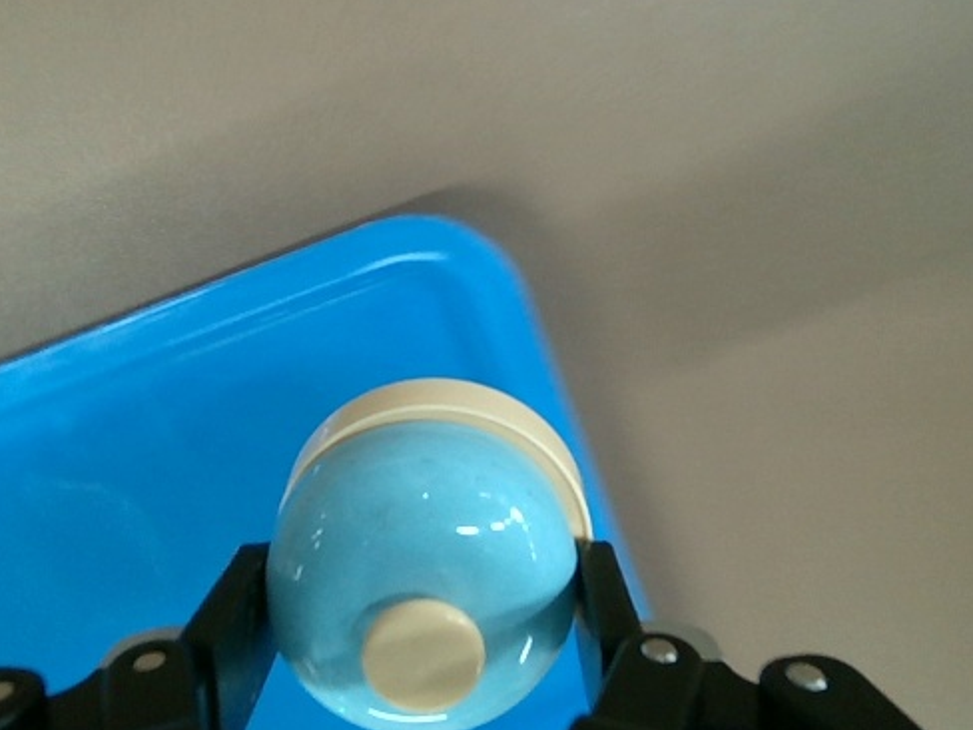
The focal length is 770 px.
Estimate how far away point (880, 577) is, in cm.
30.3
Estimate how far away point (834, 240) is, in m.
0.27
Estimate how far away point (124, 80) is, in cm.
25.4
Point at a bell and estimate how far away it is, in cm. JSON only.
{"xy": [421, 559], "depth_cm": 12.5}
